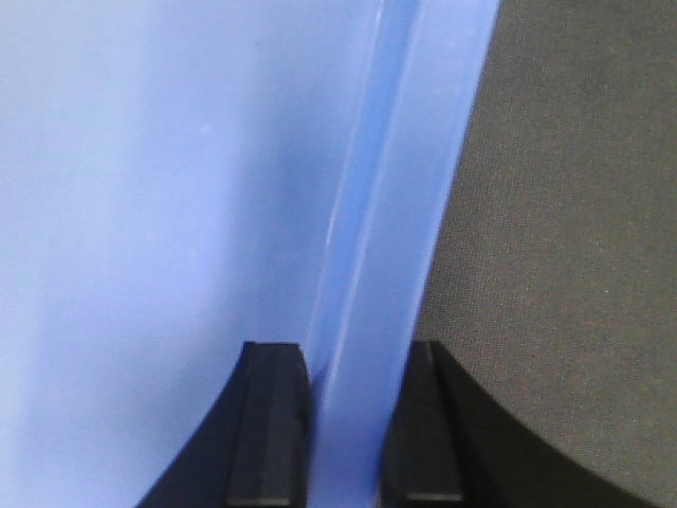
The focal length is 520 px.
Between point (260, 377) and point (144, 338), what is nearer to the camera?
point (260, 377)

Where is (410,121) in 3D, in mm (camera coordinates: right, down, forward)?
(13, -21, 96)

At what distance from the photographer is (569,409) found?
0.268 meters

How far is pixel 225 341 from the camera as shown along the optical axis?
15.9cm

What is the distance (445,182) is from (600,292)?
0.216 metres

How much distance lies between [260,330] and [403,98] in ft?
0.293

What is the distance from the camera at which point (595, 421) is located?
26.9cm

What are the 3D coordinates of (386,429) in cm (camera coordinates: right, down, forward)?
(0.8, 3.2, 8.7)

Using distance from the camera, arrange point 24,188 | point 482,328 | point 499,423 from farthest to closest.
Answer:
point 482,328
point 24,188
point 499,423

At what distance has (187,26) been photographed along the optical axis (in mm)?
152

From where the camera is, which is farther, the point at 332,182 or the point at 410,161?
the point at 332,182

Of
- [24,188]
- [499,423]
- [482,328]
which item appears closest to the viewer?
[499,423]

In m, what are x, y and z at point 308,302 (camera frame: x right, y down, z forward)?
(-0.009, 0.020, 0.160)

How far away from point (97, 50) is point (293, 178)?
6.5 centimetres

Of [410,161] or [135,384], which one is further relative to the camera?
[135,384]

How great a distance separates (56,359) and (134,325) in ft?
0.078

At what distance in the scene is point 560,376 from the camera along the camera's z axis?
0.270 m

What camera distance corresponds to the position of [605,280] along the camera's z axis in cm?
27.5

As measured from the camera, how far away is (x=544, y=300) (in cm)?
26.9

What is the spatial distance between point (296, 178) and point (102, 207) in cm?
5.7

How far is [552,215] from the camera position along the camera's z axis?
27.0 cm

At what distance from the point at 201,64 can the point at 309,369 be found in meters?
0.095

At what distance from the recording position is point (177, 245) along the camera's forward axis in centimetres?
15.5
